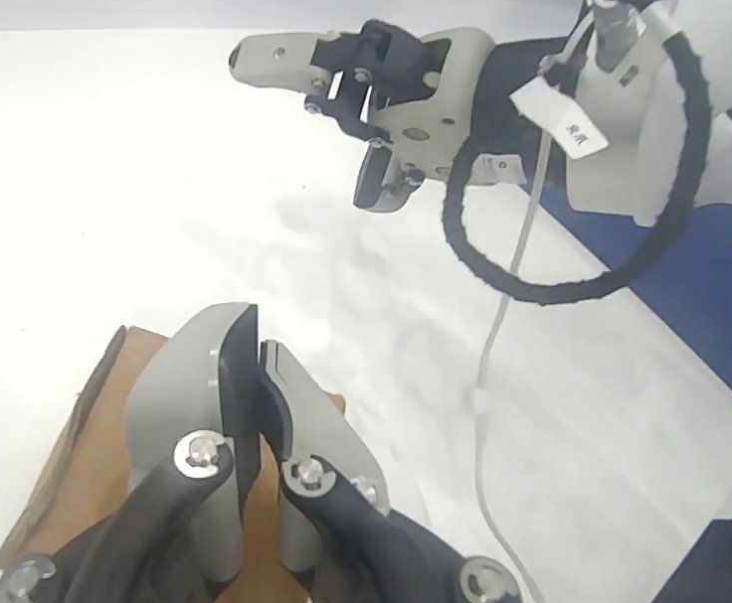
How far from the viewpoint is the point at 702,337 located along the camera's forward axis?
44.4cm

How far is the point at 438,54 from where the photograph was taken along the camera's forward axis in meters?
0.213

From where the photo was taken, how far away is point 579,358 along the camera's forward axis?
37.5 centimetres

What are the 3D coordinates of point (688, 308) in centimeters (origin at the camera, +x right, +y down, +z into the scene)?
(26.6, 0.7, 44.9)

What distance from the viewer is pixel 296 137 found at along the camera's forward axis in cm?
42.7

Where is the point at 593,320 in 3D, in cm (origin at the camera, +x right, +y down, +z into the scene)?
(17.5, 1.6, 41.2)

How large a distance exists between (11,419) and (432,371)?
0.235 metres

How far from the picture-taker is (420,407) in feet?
0.939

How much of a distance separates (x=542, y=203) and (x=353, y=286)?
0.257 metres

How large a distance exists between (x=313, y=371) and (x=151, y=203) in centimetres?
15.9

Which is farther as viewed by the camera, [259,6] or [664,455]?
[259,6]

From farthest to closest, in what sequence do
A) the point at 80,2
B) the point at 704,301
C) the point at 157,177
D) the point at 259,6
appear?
the point at 259,6, the point at 80,2, the point at 704,301, the point at 157,177

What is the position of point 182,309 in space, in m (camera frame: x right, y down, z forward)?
(-0.104, 0.004, 0.262)

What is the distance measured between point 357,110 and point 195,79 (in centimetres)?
27.8

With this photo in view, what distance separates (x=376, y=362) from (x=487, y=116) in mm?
146

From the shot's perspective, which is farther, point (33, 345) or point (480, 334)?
point (480, 334)

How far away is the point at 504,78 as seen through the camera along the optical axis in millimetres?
204

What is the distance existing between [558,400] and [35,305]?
32.5 cm

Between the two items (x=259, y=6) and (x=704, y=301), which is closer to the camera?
(x=704, y=301)

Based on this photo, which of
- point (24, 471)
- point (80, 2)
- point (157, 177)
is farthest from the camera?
point (80, 2)

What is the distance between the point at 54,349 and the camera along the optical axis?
0.699 feet

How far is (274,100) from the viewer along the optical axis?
45.5 cm

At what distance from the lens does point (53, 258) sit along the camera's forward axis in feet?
0.809
